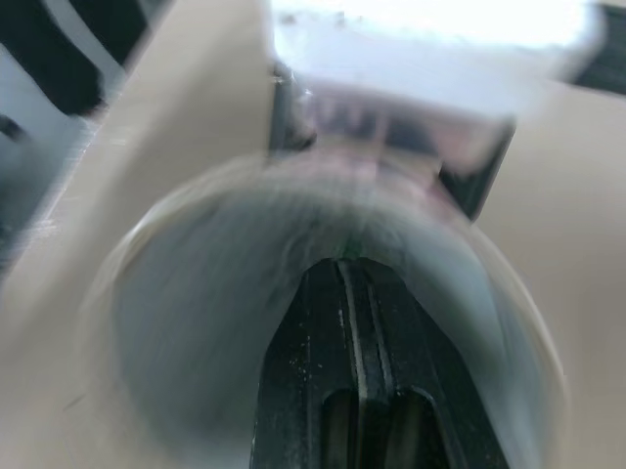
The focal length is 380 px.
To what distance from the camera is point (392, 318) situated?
6.5 centimetres

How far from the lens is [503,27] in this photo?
5.4 cm

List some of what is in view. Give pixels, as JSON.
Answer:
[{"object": "inner wall", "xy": [197, 323]}]

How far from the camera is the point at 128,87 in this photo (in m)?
0.25

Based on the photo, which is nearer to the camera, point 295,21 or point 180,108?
point 295,21

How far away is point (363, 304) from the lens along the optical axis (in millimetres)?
68

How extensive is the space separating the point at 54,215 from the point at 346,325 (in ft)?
0.71

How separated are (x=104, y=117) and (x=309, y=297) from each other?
9.29 inches

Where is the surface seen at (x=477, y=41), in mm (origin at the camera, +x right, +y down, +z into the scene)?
(24, -28, 55)

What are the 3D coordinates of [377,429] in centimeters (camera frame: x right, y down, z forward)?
(1.0, 2.9, 5.8)

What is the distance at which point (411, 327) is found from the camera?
6.4cm

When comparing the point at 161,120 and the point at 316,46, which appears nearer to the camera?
the point at 316,46

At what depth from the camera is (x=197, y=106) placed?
0.792 ft

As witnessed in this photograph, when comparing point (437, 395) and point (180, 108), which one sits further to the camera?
point (180, 108)

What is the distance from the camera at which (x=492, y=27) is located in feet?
0.18

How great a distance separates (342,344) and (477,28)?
0.05 m

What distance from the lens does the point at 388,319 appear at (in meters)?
0.07
